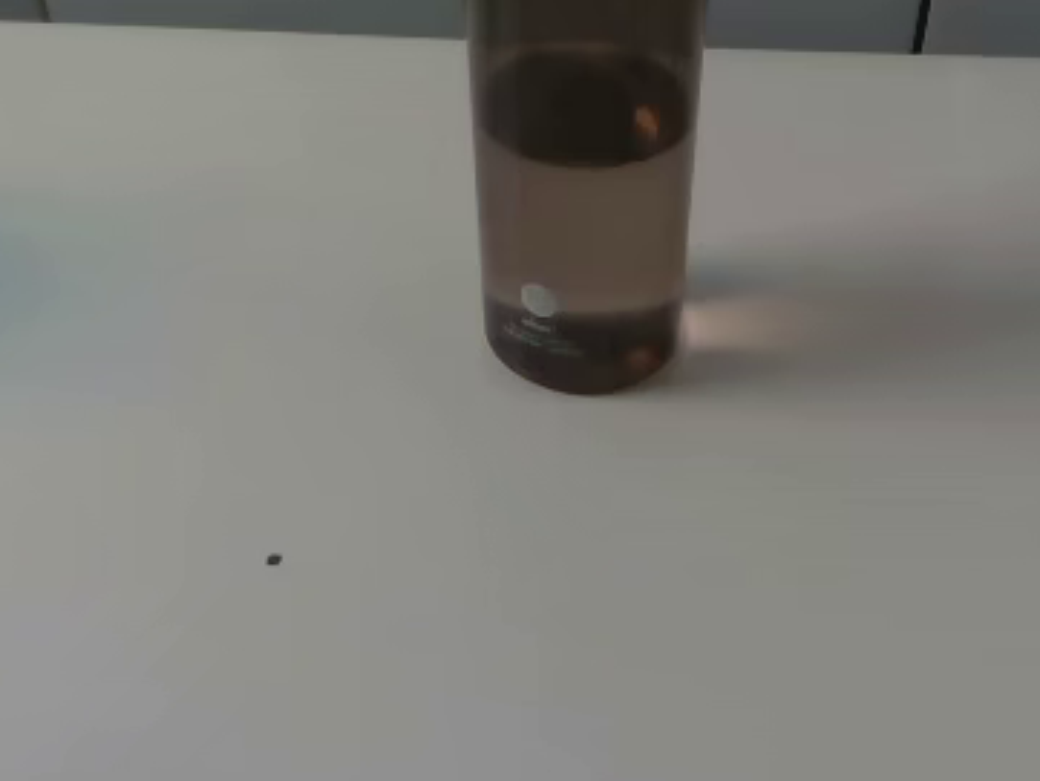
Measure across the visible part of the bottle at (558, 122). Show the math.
Real span: about 5.9 cm
Edges: (473, 122), (692, 122)
Span in pixels = 692 - 473 = 219 px
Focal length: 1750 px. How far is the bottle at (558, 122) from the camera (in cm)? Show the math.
Depth = focal length * real span / span in pixels = 1750 * 5.9 / 219 = 47.1 cm
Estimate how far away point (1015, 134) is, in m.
0.654
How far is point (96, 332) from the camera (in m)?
0.549
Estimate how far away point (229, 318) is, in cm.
55.7
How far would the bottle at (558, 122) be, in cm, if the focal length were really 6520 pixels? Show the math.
Depth = focal length * real span / span in pixels = 6520 * 5.9 / 219 = 175.7 cm
